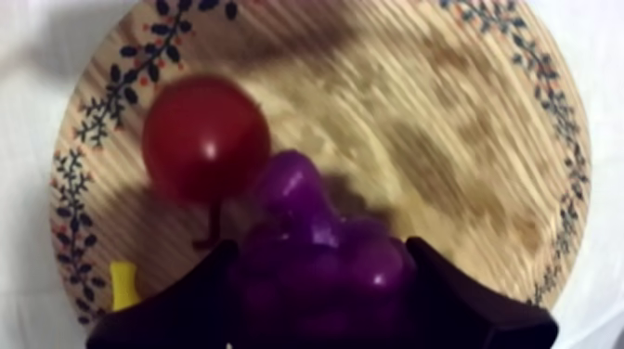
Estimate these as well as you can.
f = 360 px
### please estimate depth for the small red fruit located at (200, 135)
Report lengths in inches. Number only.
5.2

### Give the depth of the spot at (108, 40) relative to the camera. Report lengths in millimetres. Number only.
130

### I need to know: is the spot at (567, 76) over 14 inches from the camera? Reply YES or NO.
NO.

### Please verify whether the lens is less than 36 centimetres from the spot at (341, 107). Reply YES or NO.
YES.

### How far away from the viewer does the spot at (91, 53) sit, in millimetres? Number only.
138

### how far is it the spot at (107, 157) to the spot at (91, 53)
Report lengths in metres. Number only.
0.051

